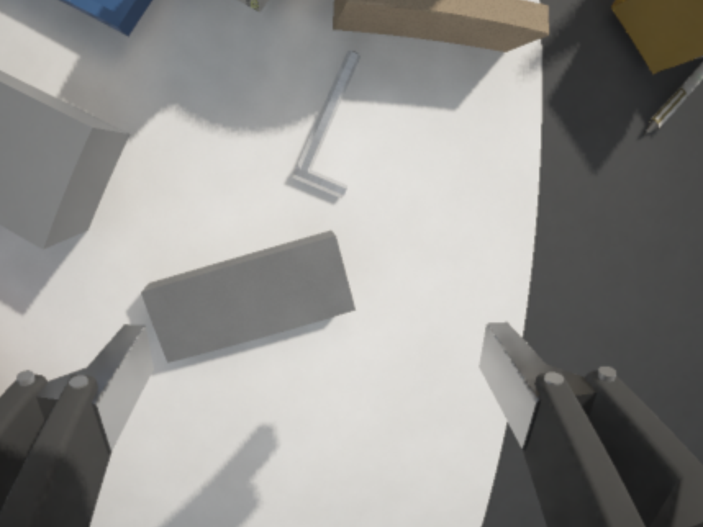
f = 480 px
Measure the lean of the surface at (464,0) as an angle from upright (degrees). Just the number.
90
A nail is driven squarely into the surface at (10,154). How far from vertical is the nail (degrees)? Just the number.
0
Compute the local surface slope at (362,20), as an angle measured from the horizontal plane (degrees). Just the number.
90
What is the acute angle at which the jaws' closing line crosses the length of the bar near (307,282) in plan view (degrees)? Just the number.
15
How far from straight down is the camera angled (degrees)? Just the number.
16
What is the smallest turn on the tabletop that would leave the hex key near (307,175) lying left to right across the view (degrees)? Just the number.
66
